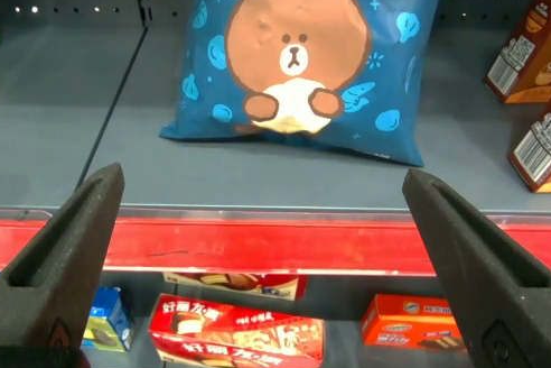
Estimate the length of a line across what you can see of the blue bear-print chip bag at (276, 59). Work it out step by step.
Real span ~ 16.1 cm
Endpoints: (186, 50), (421, 75)
Span in the image = sqrt((421 - 186)**2 + (75 - 50)**2) = 236 px
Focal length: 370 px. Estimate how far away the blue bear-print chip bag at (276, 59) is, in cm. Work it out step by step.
Depth = focal length * real span / span in the image = 370 * 16.1 / 236 = 25.2 cm
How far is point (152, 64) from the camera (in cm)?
40.0
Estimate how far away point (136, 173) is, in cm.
29.3
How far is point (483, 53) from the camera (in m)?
0.435
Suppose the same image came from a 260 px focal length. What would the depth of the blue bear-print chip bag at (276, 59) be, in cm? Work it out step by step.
Depth = focal length * real span / span in the image = 260 * 16.1 / 236 = 17.7 cm
